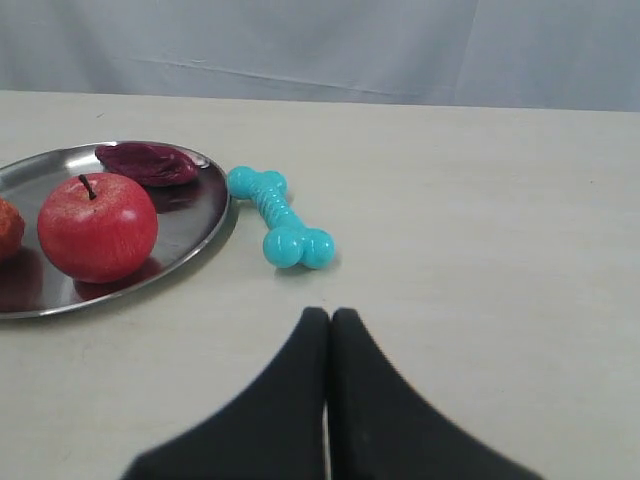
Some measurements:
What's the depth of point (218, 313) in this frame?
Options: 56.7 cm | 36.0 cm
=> 36.0 cm
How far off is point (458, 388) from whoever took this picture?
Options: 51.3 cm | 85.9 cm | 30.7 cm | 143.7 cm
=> 30.7 cm
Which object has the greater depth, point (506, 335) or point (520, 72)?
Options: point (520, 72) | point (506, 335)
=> point (520, 72)
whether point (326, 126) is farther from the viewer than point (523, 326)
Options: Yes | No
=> Yes
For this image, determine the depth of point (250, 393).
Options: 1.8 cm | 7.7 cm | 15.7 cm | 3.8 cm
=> 7.7 cm
